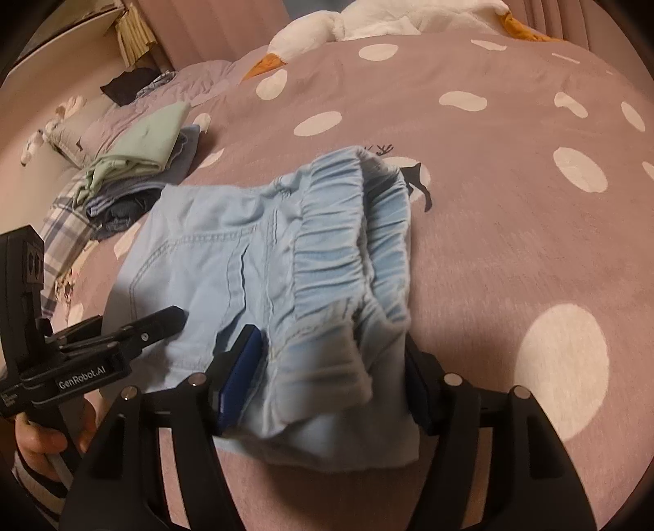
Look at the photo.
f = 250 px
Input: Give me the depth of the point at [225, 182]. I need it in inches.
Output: 11.5 in
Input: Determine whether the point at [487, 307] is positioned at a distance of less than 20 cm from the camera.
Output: yes
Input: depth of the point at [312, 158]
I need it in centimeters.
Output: 25.6 cm
